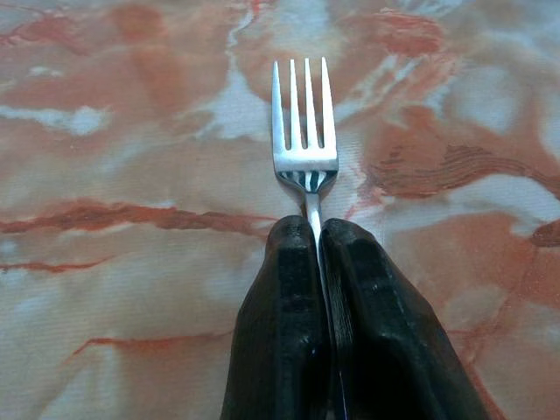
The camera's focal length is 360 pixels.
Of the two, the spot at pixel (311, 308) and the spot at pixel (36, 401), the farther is the spot at pixel (36, 401).
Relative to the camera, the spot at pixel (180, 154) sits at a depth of 130 mm.
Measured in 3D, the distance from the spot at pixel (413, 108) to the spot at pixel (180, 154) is 92 mm.
